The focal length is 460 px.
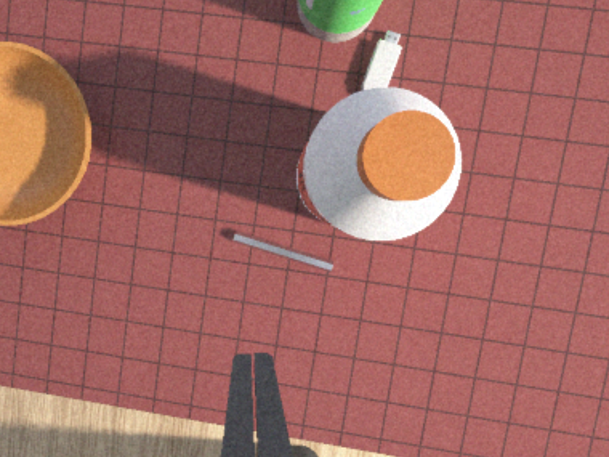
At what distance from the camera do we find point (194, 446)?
936 mm

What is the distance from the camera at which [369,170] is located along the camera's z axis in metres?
0.159

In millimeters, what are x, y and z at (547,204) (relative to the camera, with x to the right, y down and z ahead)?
(140, -14, 298)

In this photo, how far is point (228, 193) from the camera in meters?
0.285

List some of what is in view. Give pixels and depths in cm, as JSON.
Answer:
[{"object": "bowl", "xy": [5, 133], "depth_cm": 26.9}, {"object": "bottle", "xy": [383, 161], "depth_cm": 15.9}, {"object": "plug", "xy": [382, 61], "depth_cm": 27.9}]

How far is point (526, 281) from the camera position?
301 mm

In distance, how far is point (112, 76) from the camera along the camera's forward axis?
275 millimetres

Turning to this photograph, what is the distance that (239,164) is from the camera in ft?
0.933

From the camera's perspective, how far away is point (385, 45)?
279mm

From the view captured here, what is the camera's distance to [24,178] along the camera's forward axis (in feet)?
0.890
